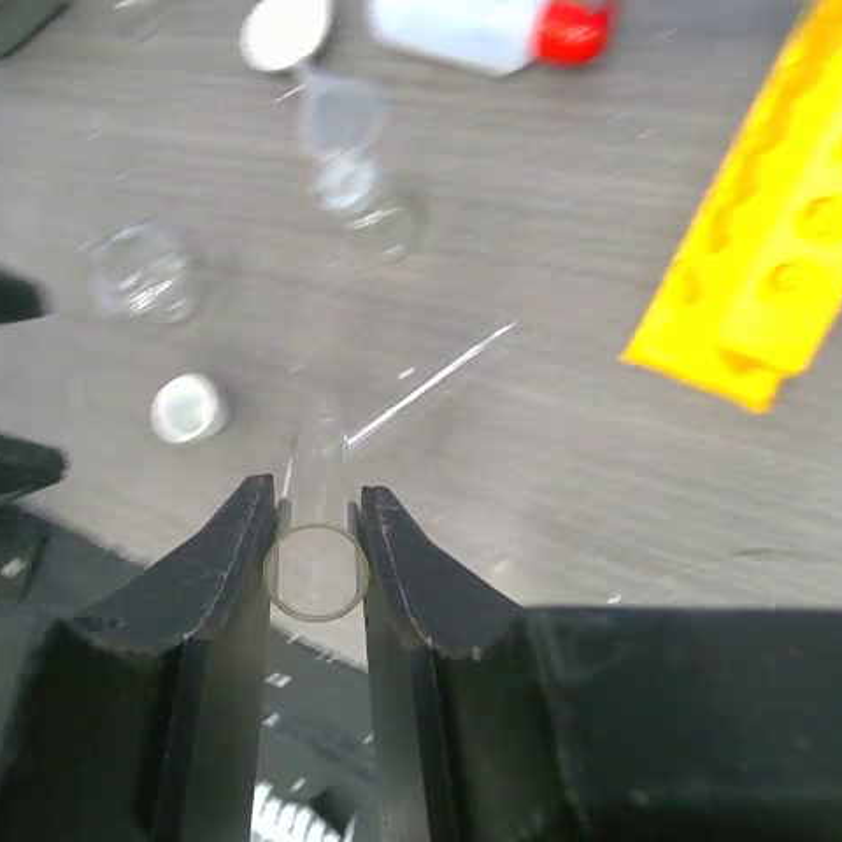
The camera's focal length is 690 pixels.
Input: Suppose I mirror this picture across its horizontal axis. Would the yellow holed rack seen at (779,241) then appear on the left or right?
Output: right
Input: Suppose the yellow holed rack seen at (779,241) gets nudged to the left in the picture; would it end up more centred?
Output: yes
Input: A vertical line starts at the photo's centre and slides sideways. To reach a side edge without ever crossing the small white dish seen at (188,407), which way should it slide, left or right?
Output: right
